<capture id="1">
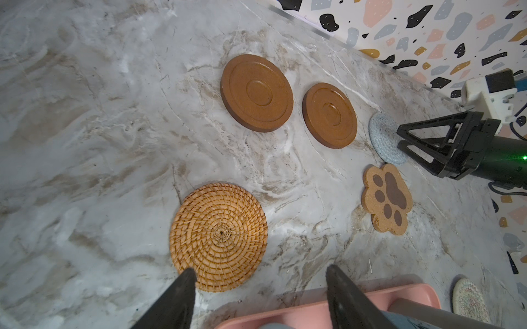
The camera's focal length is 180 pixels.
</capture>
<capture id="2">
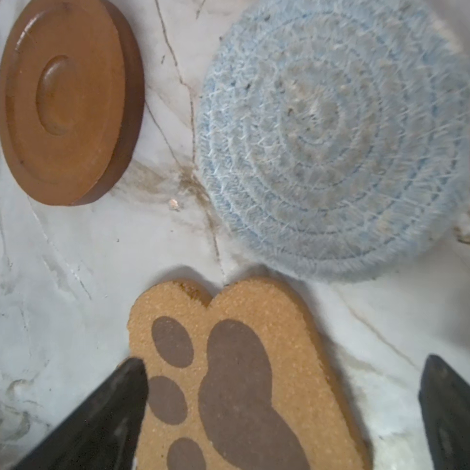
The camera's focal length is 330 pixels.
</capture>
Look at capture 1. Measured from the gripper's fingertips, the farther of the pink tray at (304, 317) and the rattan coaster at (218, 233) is the pink tray.
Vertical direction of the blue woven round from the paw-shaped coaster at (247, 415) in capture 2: up
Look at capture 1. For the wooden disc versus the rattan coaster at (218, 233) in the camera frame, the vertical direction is up.
